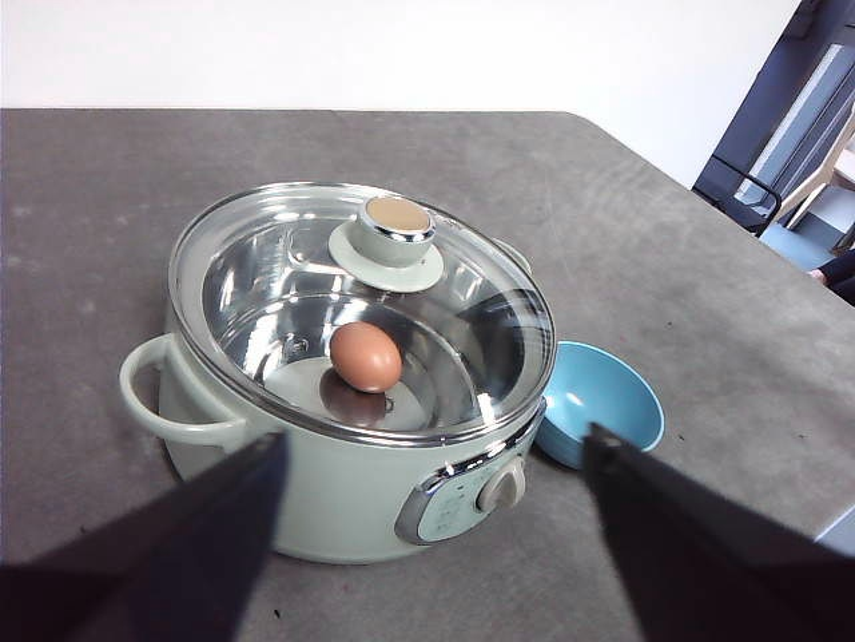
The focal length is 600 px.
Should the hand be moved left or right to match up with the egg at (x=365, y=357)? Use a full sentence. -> Aligning the TCP with the egg at (x=365, y=357) requires a shift to the left.
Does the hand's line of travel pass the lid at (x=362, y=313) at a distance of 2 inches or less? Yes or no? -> No
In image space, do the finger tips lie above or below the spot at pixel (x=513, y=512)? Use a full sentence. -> In the camera image, the finger tips are above the spot at pixel (x=513, y=512).
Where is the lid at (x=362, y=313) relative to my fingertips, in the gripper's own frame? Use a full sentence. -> Move the gripper 2.3 inches left, 3.5 inches down and 13.1 inches forward.
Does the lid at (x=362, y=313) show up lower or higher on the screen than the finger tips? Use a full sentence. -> The lid at (x=362, y=313) is higher in the image.
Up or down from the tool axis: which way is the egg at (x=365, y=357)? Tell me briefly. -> You'd move down.
